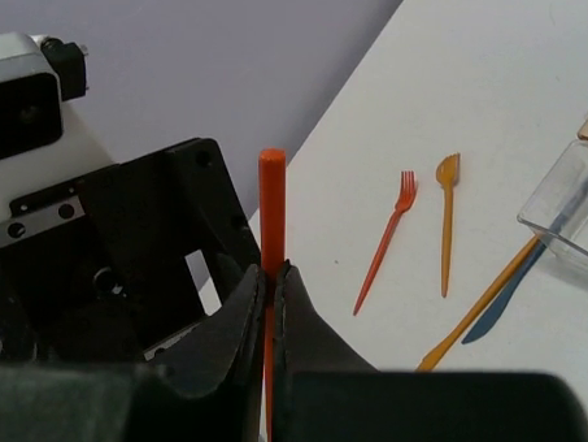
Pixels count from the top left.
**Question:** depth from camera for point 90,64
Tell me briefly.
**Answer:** The distance from the camera to point 90,64 is 71.5 cm.

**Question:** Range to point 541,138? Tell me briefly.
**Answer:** From where the picture was taken, point 541,138 is about 50.3 cm away.

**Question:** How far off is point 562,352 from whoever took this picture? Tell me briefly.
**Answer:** In camera coordinates, point 562,352 has a depth of 38.4 cm.

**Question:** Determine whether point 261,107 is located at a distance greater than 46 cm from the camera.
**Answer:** Yes.

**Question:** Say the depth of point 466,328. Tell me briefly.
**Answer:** From the viewpoint of this photo, point 466,328 is 45.4 cm away.

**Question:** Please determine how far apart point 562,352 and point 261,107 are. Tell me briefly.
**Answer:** As the crow flies, point 562,352 to point 261,107 is 60.1 cm.

